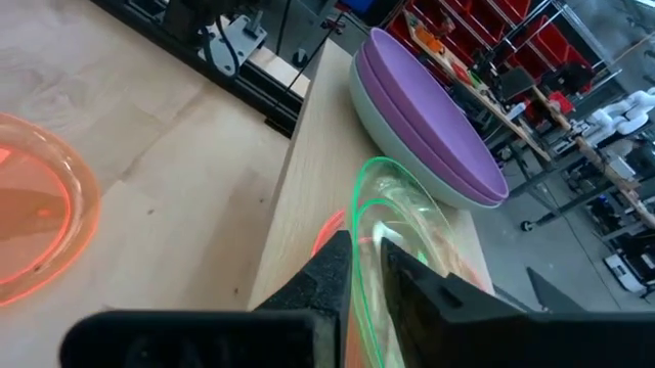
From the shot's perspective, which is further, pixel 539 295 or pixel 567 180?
pixel 567 180

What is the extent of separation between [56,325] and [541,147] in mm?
3581

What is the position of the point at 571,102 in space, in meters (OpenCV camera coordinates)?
(2.504, -0.868, 3.372)

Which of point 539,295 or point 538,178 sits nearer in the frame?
point 539,295

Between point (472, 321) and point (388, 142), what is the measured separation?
0.202 metres

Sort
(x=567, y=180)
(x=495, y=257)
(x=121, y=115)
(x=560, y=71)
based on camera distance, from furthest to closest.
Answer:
(x=567, y=180), (x=560, y=71), (x=495, y=257), (x=121, y=115)

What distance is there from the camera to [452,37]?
3.373m

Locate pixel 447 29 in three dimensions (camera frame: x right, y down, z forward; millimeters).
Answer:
(1041, -1372, 2859)

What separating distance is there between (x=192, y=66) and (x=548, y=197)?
3854 millimetres

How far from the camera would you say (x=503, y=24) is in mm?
3427

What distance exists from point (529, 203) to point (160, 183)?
420.3cm

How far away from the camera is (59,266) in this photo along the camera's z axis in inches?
8.57

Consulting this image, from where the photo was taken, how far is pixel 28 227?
0.219 meters

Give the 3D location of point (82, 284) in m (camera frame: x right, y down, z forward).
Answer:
(-0.165, 0.066, 0.220)

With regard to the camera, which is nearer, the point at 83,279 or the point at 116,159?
the point at 83,279

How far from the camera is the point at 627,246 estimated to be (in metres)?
4.532

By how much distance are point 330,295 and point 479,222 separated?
3.096m

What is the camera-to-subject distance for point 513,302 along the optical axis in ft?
7.851

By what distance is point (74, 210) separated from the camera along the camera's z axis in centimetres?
24.1

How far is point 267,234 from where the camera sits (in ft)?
0.512

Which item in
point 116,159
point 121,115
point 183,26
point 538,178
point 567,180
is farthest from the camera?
point 567,180

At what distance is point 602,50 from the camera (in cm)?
348.4

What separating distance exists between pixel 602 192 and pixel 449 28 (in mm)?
2192
